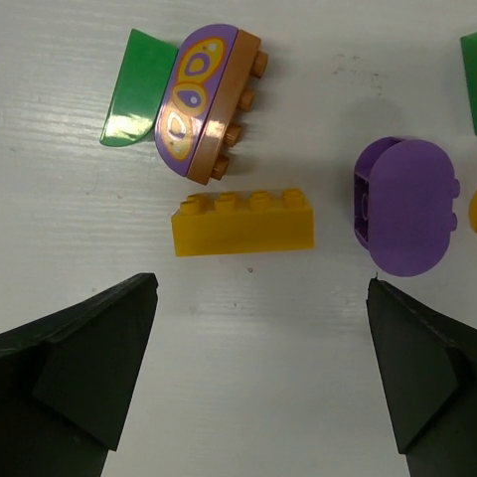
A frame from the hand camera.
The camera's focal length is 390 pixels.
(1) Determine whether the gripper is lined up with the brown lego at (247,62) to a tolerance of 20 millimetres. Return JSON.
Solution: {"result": false}
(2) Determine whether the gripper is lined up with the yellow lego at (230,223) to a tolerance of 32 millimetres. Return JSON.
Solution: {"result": true}
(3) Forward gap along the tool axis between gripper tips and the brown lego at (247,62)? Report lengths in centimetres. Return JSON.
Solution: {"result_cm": 7.2}
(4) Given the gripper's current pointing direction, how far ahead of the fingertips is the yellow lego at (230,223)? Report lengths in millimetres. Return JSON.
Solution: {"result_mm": 35}
